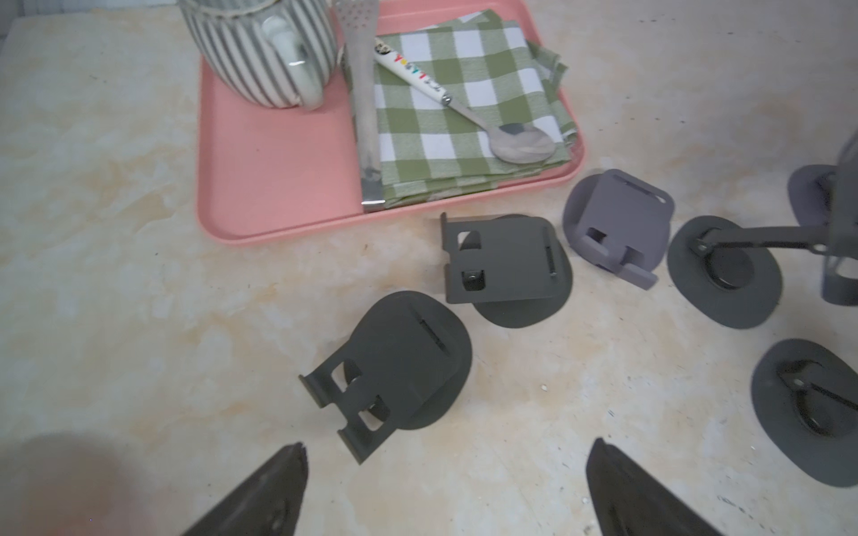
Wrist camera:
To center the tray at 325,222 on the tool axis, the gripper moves 87 mm to the left and 23 mm up.
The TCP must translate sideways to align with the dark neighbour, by 46 mm to the right.
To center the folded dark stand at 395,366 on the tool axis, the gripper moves 27 mm to the left and 38 mm down.
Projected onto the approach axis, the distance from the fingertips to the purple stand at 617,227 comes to 148 mm.
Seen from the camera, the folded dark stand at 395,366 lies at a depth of 185 mm.
